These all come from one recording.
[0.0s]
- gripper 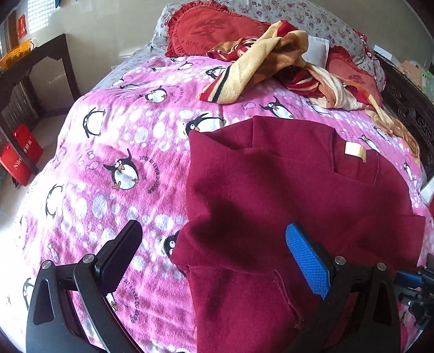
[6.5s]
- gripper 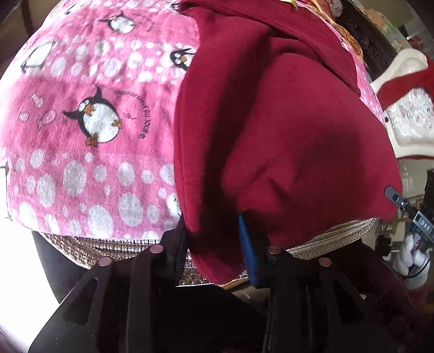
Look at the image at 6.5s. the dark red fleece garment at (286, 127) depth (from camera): 6.0 inches.
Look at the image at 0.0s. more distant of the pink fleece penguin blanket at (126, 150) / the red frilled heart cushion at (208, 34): The red frilled heart cushion.
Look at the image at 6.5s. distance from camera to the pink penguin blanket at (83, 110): 4.0 inches.
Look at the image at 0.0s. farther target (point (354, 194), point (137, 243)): Point (354, 194).
